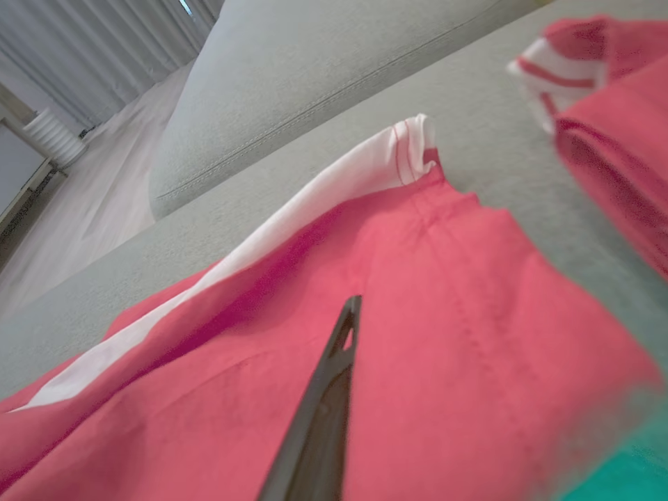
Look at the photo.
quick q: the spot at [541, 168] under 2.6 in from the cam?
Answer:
No
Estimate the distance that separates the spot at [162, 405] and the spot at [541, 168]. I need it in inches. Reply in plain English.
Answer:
About 6.2 in.
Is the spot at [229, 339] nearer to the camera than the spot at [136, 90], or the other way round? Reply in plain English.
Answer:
Closer: the spot at [229, 339]
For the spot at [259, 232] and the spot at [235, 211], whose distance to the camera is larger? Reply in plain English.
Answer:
Looks like the spot at [235, 211].
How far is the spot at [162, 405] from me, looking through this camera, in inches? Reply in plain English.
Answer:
Its depth is about 4.1 in.
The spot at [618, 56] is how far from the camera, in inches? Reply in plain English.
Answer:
3.8 in or so.
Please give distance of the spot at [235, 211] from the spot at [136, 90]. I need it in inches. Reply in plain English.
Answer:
Approximately 145.5 in.
